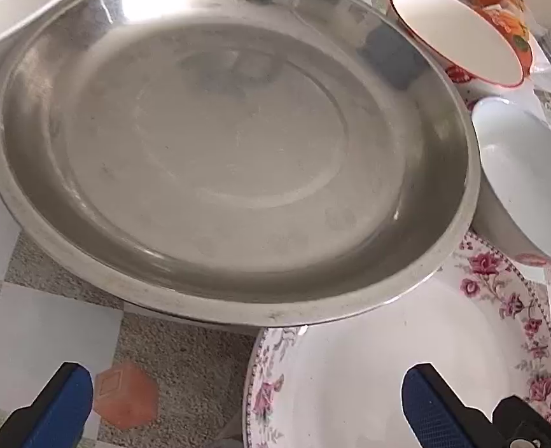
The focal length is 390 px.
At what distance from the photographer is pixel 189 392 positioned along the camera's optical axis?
0.518 ft

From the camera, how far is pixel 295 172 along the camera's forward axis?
18.6cm

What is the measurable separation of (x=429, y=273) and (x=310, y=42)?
0.17m

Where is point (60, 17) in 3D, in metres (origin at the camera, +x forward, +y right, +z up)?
(0.167, -0.113, 0.116)

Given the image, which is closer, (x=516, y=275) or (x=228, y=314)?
(x=228, y=314)

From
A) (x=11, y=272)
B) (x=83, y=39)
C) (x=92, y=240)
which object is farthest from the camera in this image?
(x=83, y=39)

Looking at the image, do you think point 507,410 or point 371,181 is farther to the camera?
point 371,181

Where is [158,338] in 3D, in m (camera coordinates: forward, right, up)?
(0.166, -0.053, -0.052)

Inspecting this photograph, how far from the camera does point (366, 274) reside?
14.5 cm

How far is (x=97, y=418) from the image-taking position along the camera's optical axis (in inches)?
5.60

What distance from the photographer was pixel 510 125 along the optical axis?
228mm

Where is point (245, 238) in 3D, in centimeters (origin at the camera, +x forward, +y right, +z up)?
(16.5, -1.3, -0.6)

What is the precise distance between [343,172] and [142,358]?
13.1cm

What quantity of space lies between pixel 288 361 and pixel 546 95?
41.8 cm

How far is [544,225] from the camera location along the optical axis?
8.84 inches

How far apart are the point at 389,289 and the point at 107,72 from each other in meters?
0.18

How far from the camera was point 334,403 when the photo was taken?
0.16 m

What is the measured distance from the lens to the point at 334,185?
0.614 feet

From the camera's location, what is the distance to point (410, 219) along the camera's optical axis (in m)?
0.17

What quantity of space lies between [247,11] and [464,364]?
0.825ft

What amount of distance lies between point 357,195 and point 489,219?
0.247ft

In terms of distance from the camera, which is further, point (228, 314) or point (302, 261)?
point (302, 261)

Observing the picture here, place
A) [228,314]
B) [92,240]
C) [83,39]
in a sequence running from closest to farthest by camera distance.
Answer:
[228,314], [92,240], [83,39]
